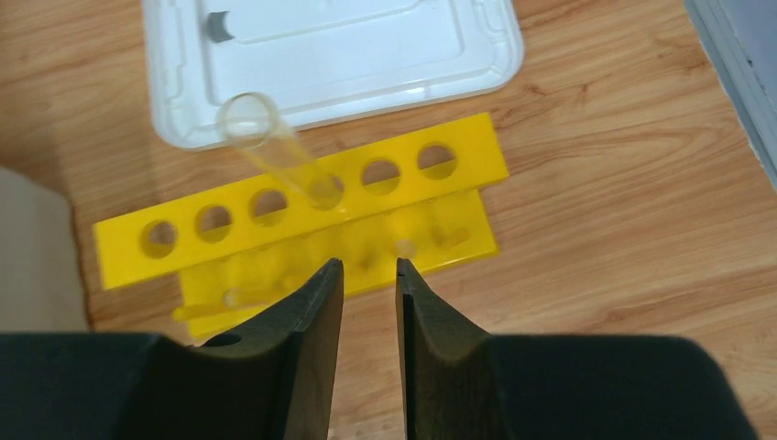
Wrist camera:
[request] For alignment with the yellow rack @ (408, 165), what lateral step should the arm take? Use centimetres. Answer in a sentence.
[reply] The lateral move that lines the hand up with the yellow rack @ (408, 165) is 1.8 cm to the right.
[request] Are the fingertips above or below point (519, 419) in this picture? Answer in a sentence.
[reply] In the picture, the fingertips are above point (519, 419).
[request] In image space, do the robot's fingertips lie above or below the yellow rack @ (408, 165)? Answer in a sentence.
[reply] The robot's fingertips appear below the yellow rack @ (408, 165) in the frame.
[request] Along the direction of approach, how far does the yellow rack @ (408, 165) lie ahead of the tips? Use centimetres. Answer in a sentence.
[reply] The fingertips would draw level with the yellow rack @ (408, 165) after a forward move of 8.0 cm.
